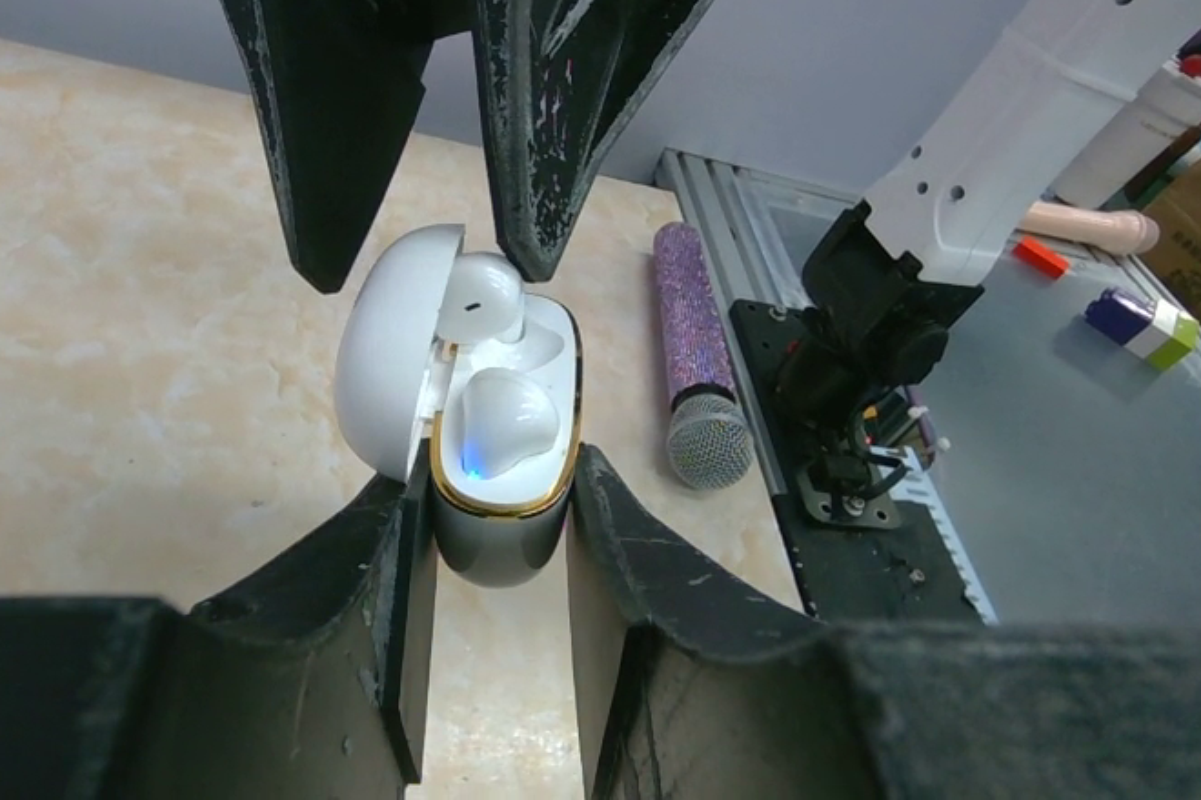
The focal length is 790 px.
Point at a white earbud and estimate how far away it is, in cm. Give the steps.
Pixel: (510, 408)
Opposite edges: (464, 423), (559, 423)
Apparent size = 559 − 464 = 95 px
Physical size ≈ 1.4 cm
Distance = focal length × physical size ÷ apparent size = 790 × 1.4 ÷ 95 = 11.6 cm
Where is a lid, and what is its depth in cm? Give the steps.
Pixel: (392, 326)
Opposite edges: (365, 460), (415, 229)
Apparent size = √((415 − 365)² + (460 − 229)²) = 236 px
Physical size ≈ 3.8 cm
Distance = focal length × physical size ÷ apparent size = 790 × 3.8 ÷ 236 = 12.7 cm
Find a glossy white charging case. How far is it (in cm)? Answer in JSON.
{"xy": [413, 377], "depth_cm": 11.6}
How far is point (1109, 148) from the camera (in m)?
0.899
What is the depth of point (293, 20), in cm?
15.0
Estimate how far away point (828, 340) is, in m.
0.488
